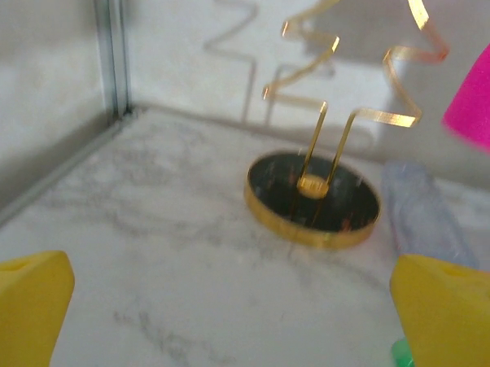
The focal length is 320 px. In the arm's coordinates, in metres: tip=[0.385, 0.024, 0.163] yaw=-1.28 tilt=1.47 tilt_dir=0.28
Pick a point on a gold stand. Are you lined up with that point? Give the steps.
Gold stand: at (312, 198)
Going straight down, the gripper lands: below the picture
Offset right in the picture: about 0.105 m
Offset up in the picture: about 0.209 m
Picture right, in the arm's axes = (cos(yaw), sin(yaw)) = (cos(-1.28), sin(-1.28)) = (0.287, -0.958)
Picture up, in the arm's axes = (-sin(yaw), cos(yaw)) = (0.958, 0.287)
Move = offset right * picture right + offset up * picture up = 0.105 * (0.287, -0.958) + 0.209 * (0.958, 0.287) = (0.230, -0.041) m
New position = tip + move = (0.385, 0.024) + (0.230, -0.041) = (0.615, -0.017) m
Length of the move = sqrt(0.230^2 + (-0.041)^2) = 0.234 m
Lined up (within 0.02 m)? 0.234 >= 0.02, so no
